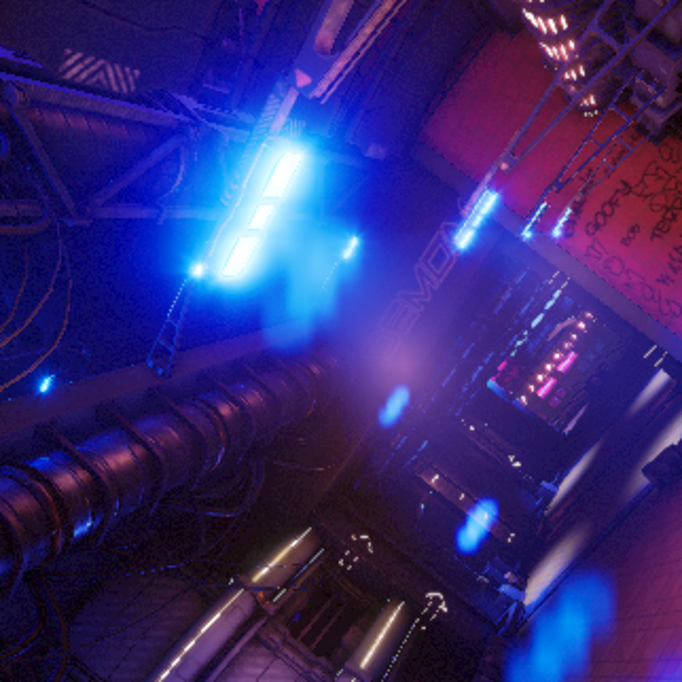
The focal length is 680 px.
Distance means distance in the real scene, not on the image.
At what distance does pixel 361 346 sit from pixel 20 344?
57.2 feet

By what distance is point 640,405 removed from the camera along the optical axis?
34.6 m

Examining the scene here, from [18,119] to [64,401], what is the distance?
5.11m

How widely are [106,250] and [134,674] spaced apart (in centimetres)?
1564

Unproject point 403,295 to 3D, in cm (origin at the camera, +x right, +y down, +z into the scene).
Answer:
(222, -136, 2333)

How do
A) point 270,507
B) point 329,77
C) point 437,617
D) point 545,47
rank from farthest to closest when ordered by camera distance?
point 270,507, point 437,617, point 545,47, point 329,77

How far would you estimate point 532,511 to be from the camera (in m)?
38.2

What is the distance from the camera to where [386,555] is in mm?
27051

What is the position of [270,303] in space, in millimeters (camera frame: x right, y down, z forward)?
(-2417, -1114, 25788)

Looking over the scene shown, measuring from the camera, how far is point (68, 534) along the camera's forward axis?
39.6 ft

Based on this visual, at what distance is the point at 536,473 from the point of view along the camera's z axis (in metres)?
42.4

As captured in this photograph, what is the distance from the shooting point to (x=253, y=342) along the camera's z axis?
65.6 ft

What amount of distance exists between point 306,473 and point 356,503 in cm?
457

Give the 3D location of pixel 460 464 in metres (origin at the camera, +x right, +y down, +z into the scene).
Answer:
(7.07, 7.37, 38.46)

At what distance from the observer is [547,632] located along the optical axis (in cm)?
2047

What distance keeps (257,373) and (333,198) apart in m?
6.59

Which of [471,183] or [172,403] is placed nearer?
[172,403]

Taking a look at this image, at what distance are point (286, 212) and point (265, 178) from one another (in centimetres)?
1723

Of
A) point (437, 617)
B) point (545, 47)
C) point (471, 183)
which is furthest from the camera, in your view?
point (437, 617)

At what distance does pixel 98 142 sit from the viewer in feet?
43.0

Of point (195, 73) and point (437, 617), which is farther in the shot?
point (437, 617)

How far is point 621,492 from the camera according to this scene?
2525 centimetres

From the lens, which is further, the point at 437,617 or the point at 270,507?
the point at 270,507
